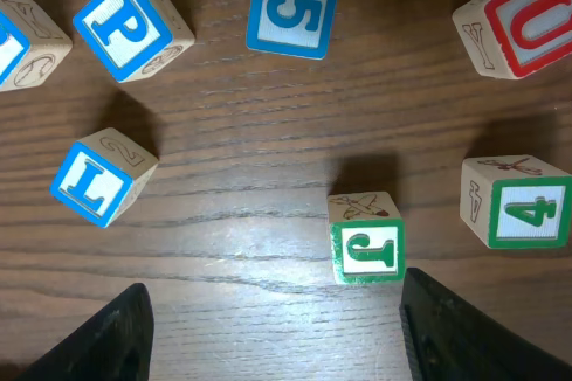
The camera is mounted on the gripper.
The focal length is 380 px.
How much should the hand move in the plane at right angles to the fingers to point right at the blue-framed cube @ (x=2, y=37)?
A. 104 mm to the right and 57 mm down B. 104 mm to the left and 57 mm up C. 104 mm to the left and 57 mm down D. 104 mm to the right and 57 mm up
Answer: B. 104 mm to the left and 57 mm up
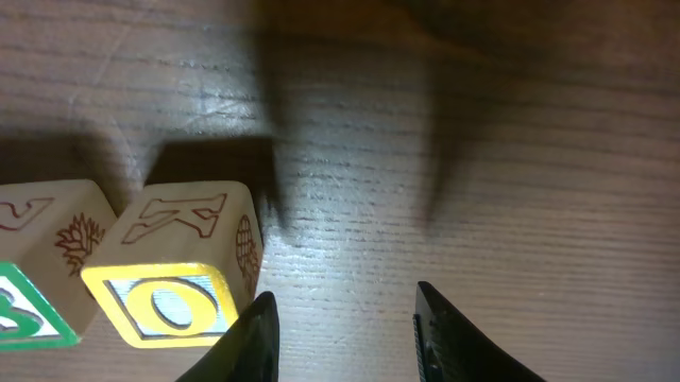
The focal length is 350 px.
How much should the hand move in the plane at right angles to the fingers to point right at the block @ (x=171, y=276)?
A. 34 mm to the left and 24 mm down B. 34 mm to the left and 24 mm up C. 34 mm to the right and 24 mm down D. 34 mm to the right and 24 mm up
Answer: B. 34 mm to the left and 24 mm up
